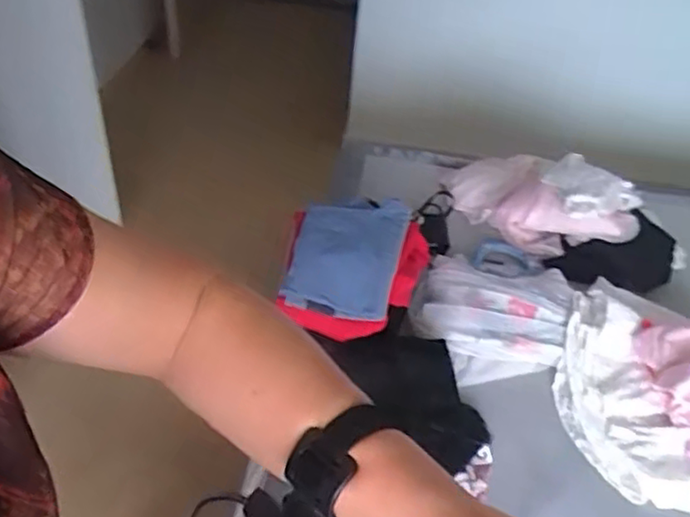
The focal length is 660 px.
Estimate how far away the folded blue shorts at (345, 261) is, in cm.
124.4
